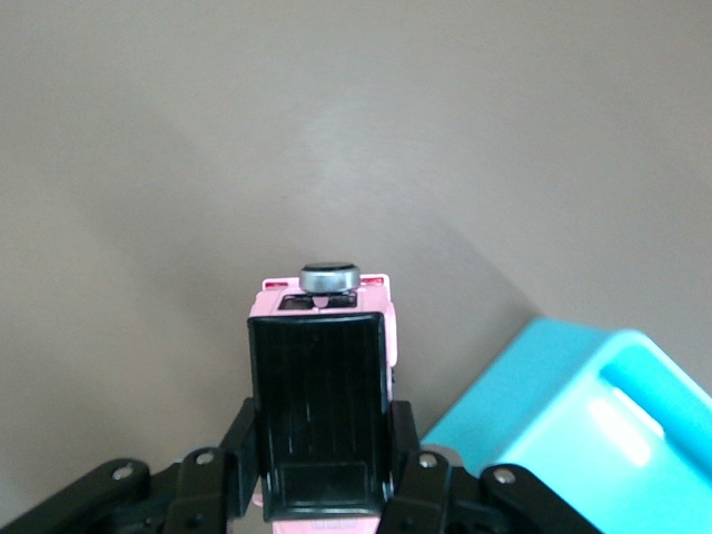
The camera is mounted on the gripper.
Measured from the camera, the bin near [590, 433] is 322 millimeters away.
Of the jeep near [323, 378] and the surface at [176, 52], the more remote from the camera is the surface at [176, 52].
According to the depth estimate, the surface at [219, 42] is 295 millimeters from the camera.
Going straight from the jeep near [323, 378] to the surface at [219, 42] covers 262 millimeters.
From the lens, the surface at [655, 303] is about 320 millimeters away.
